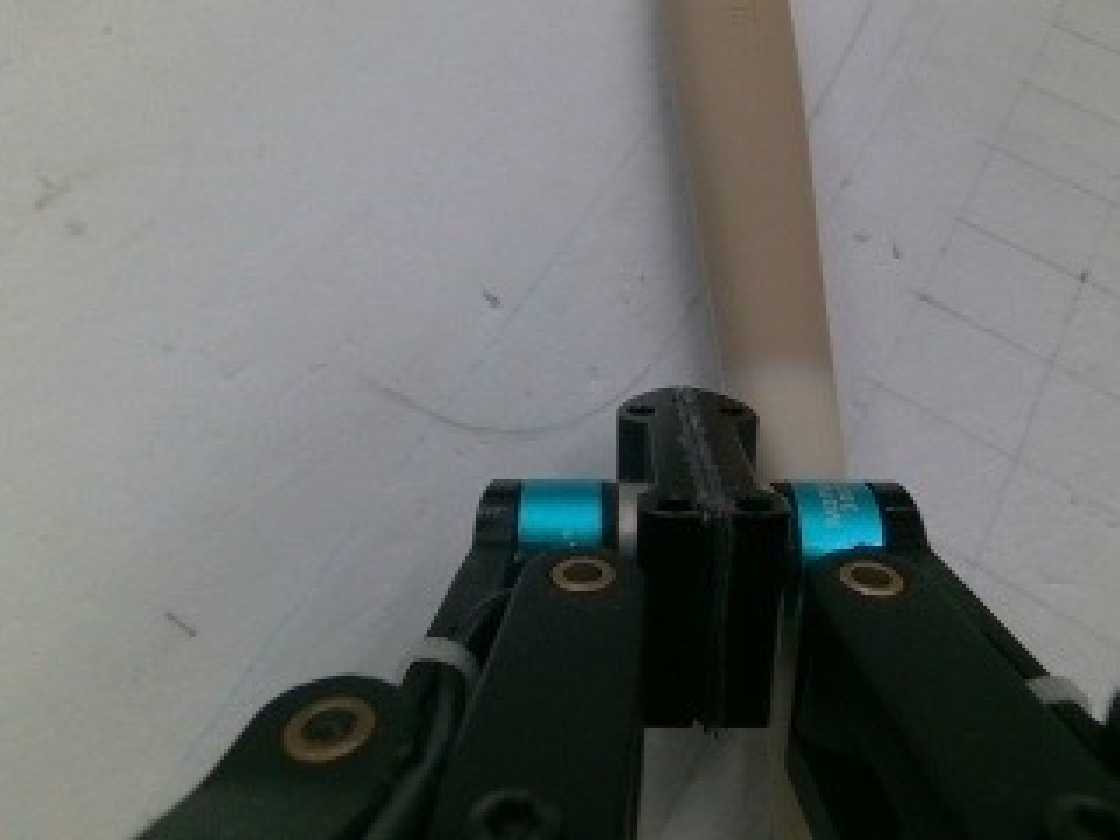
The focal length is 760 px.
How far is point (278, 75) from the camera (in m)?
0.144
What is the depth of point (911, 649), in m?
0.062
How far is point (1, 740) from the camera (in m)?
0.099
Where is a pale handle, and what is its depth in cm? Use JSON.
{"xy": [736, 78], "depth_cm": 14.1}
